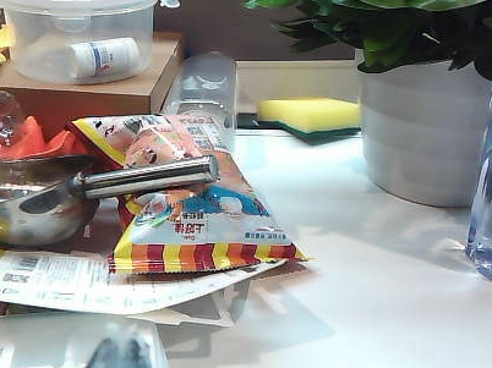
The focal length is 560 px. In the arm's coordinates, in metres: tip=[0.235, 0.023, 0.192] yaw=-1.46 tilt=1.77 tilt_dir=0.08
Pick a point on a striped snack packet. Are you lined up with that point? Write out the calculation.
Striped snack packet: at (192, 214)
Where the gripper would land if lowered vertically: below the image
Offset right in the image ≈ 0.010 m
Offset up in the image ≈ 0.254 m
Image right, in the arm's axes = (cos(yaw), sin(yaw)) = (cos(-1.46), sin(-1.46)) = (0.111, -0.994)
Image up, in the arm's axes = (-sin(yaw), cos(yaw)) = (0.994, 0.111)
Move = offset right × image right + offset up × image up = 0.010 × (0.111, -0.994) + 0.254 × (0.994, 0.111) = (0.254, 0.018) m
Target = tip + move = (0.235, 0.023) + (0.254, 0.018) = (0.489, 0.041) m
Length of the move = √(0.254² + 0.018²) = 0.255 m
Lined up (within 0.02 m)? 0.255 ≥ 0.02, so no
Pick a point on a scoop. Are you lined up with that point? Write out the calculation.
Scoop: at (76, 193)
Where the gripper would land if lowered vertically: below the image
Offset right in the image ≈ -0.069 m
Offset up in the image ≈ 0.272 m
Image right, in the arm's axes = (cos(yaw), sin(yaw)) = (cos(-1.46), sin(-1.46)) = (0.111, -0.994)
Image up, in the arm's axes = (-sin(yaw), cos(yaw)) = (0.994, 0.111)
Move = offset right × image right + offset up × image up = -0.069 × (0.111, -0.994) + 0.272 × (0.994, 0.111) = (0.263, 0.099) m
Target = tip + move = (0.235, 0.023) + (0.263, 0.099) = (0.498, 0.122) m
Length of the move = √(0.263² + 0.099²) = 0.281 m
Lined up (within 0.02 m)? 0.281 ≥ 0.02, so no
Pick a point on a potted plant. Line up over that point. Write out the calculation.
Potted plant: at (419, 26)
Where the gripper would land if lowered vertically: below the image
Offset right in the image ≈ 0.167 m
Offset up in the image ≈ 0.288 m
Image right, in the arm's axes = (cos(yaw), sin(yaw)) = (cos(-1.46), sin(-1.46)) = (0.111, -0.994)
Image up, in the arm's axes = (-sin(yaw), cos(yaw)) = (0.994, 0.111)
Move = offset right × image right + offset up × image up = 0.167 × (0.111, -0.994) + 0.288 × (0.994, 0.111) = (0.305, -0.134) m
Target = tip + move = (0.235, 0.023) + (0.305, -0.134) = (0.540, -0.111) m
Length of the move = √(0.305² + (-0.134)²) = 0.333 m
Lined up already (within 0.02 m)? 0.333 ≥ 0.02, so no
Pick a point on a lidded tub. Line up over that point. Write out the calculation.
Lidded tub: at (83, 26)
Where the gripper would land if lowered vertically: below the image
Offset right in the image ≈ -0.075 m
Offset up in the image ≈ 0.428 m
Image right, in the arm's axes = (cos(yaw), sin(yaw)) = (cos(-1.46), sin(-1.46)) = (0.111, -0.994)
Image up, in the arm's axes = (-sin(yaw), cos(yaw)) = (0.994, 0.111)
Move = offset right × image right + offset up × image up = -0.075 × (0.111, -0.994) + 0.428 × (0.994, 0.111) = (0.417, 0.122) m
Target = tip + move = (0.235, 0.023) + (0.417, 0.122) = (0.652, 0.145) m
Length of the move = √(0.417² + 0.122²) = 0.434 m
Lined up already (within 0.02 m)? 0.434 ≥ 0.02, so no
